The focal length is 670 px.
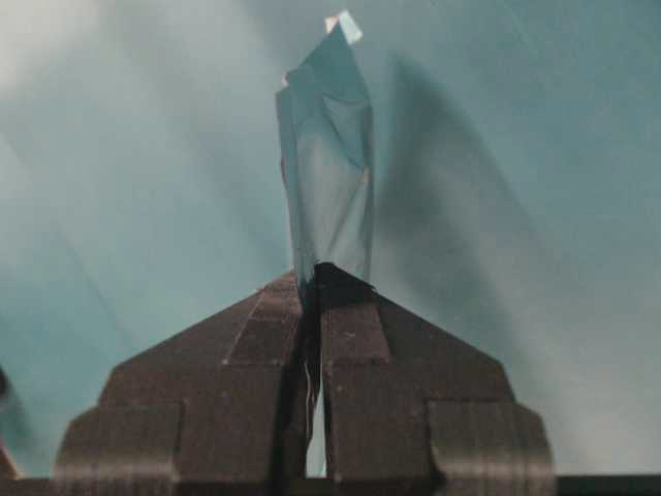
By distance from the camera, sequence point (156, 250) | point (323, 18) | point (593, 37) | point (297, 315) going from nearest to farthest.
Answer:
point (297, 315), point (593, 37), point (323, 18), point (156, 250)

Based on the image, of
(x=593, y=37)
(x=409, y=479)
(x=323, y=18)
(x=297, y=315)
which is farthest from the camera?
(x=323, y=18)

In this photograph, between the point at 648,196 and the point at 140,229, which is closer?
the point at 648,196

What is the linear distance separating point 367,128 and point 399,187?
0.029 meters

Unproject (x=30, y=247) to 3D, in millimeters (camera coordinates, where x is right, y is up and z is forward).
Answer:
(-159, 6, 361)

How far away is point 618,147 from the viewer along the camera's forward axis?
261mm

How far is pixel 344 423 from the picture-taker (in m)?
0.082

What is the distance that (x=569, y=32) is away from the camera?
25.8 centimetres

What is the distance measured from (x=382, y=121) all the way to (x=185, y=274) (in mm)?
125

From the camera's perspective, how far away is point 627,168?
0.261 meters

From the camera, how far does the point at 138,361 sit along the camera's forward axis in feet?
0.303

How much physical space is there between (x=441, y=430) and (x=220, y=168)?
0.836 feet

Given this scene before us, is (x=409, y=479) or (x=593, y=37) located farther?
(x=593, y=37)

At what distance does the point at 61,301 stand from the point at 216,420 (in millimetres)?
312

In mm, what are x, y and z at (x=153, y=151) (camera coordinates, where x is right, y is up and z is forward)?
(-84, 52, 326)

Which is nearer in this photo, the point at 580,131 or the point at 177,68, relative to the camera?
the point at 580,131

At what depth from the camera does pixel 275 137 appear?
30.5 cm

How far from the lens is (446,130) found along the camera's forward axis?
0.920ft

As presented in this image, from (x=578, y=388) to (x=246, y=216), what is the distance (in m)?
0.167

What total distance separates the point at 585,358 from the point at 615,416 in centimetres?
2.8

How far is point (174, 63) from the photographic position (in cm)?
31.3

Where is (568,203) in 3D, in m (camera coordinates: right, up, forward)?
(0.098, 0.022, 0.272)

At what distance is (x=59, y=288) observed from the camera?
1.184 ft
